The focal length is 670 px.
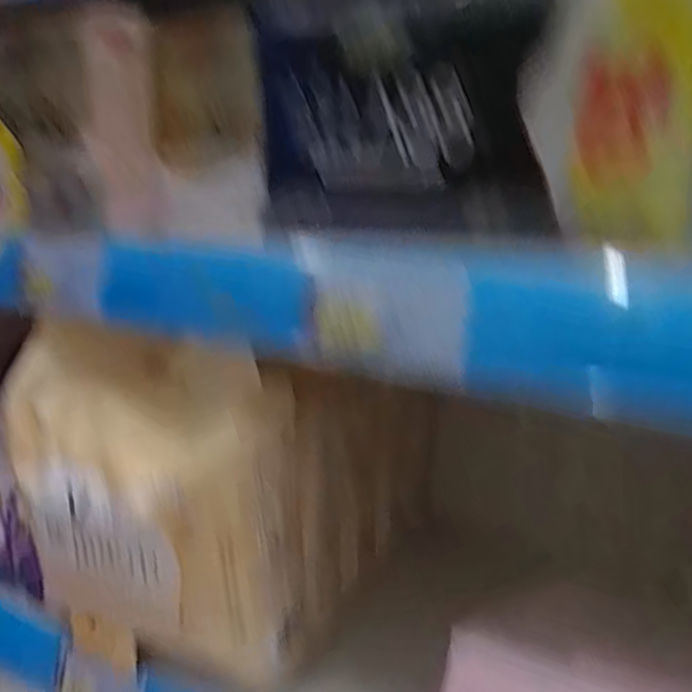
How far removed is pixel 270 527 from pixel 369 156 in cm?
17.1

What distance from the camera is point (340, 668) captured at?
13.90 inches

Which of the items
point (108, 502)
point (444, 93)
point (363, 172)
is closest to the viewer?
point (444, 93)

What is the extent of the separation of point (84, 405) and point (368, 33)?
215mm

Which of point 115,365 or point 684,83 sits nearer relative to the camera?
point 684,83

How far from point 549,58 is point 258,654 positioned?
0.285m

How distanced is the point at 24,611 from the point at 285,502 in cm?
20.4

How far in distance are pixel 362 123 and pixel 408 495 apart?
337 millimetres

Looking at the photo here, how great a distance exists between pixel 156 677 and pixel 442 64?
0.317 metres

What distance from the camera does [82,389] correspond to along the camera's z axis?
328 mm

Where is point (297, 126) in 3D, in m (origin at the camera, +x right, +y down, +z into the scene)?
(-0.020, -0.088, 0.267)

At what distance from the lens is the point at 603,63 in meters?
0.204

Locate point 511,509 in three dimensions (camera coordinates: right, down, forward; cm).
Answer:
(12.8, 12.7, 52.1)

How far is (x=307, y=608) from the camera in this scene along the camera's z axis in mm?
347

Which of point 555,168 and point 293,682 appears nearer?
point 555,168

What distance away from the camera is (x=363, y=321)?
24.7cm

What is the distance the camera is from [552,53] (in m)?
0.210

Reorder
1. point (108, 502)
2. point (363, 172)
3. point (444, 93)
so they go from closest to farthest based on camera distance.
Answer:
point (444, 93), point (363, 172), point (108, 502)

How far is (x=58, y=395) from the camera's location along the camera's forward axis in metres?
0.333

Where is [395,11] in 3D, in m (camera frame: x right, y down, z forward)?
(0.017, -0.118, 0.236)

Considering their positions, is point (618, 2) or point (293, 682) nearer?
point (618, 2)

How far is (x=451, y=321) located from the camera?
0.230m

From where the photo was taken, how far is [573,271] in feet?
0.702
